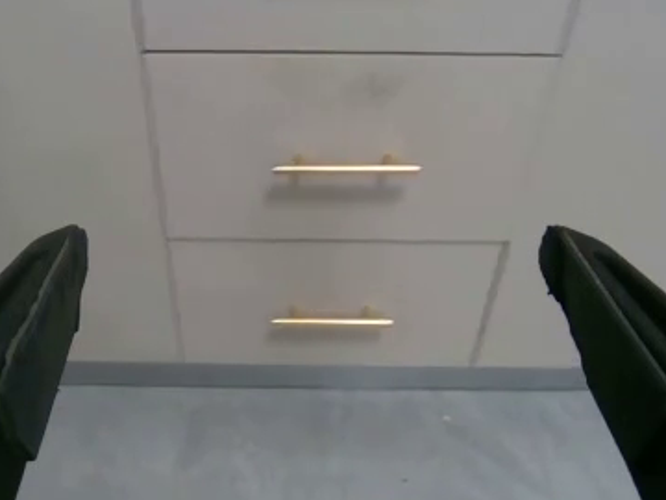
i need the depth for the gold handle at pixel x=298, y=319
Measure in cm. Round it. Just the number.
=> 75
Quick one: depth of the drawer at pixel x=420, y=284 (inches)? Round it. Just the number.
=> 28
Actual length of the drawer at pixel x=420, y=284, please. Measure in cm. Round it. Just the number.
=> 38
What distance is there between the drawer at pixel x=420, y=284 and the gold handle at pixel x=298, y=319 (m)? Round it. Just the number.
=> 0.15
